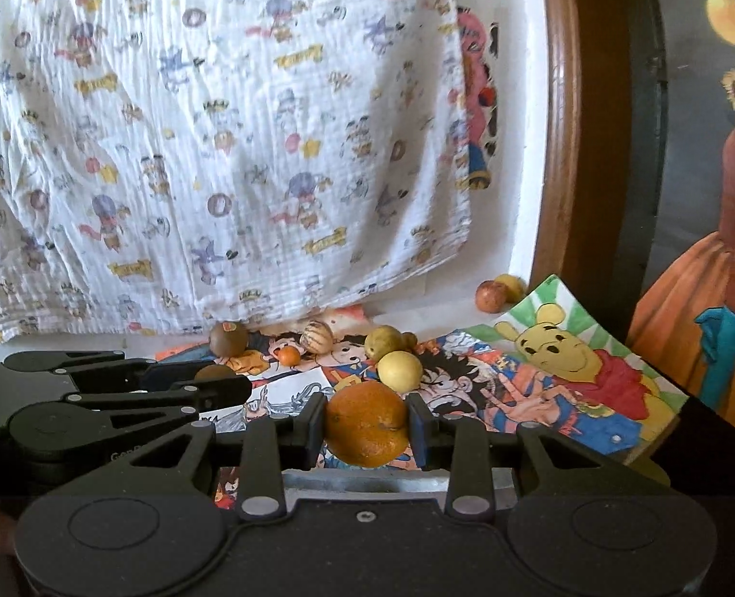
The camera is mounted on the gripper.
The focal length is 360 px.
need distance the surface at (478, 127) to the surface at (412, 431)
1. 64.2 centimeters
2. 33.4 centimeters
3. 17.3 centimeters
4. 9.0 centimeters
1. 64.2 centimeters
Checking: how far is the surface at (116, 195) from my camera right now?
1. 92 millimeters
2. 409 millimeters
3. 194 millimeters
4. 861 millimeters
2. 409 millimeters
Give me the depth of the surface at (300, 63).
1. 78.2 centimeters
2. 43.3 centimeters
2. 43.3 centimeters
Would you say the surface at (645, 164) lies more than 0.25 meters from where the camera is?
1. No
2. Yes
2. Yes
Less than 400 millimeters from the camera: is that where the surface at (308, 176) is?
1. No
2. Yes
1. No
